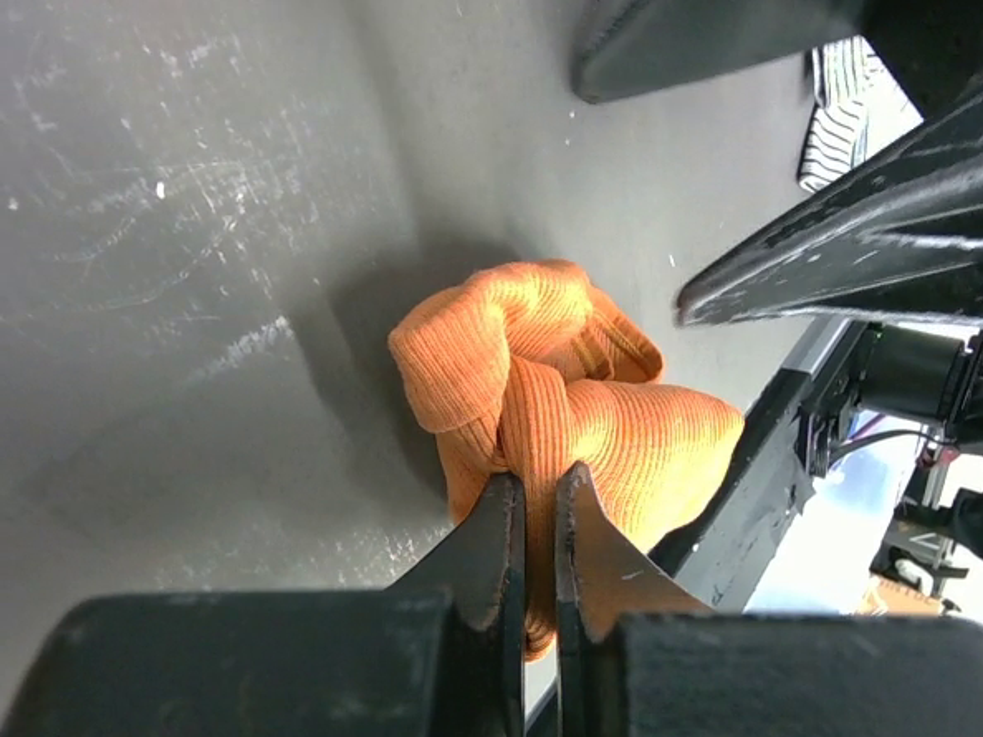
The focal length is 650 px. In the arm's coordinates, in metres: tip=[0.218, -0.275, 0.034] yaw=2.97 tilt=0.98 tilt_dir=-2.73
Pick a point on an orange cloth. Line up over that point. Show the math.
Orange cloth: pixel (527, 373)
Going straight down, the gripper lands at: (463, 446)
Offset right in the image: about -0.008 m, ignoring height (the point only appears right of the landing spot because of the viewpoint)
Offset up in the image: about 0.028 m
Image right, in the arm's axes = (cos(yaw), sin(yaw)) = (cos(2.97), sin(2.97)) = (-0.985, 0.171)
Image up, in the arm's axes = (-sin(yaw), cos(yaw)) = (-0.171, -0.985)
Move = offset right * image right + offset up * image up = -0.008 * (-0.985, 0.171) + 0.028 * (-0.171, -0.985) = (0.003, -0.029) m
Target = tip + move = (0.218, -0.275) + (0.003, -0.029) = (0.221, -0.304) m
Length of the move = sqrt(0.003^2 + (-0.029)^2) = 0.029 m
Lined up before moving (within 0.02 m)? 0.029 >= 0.02, so no
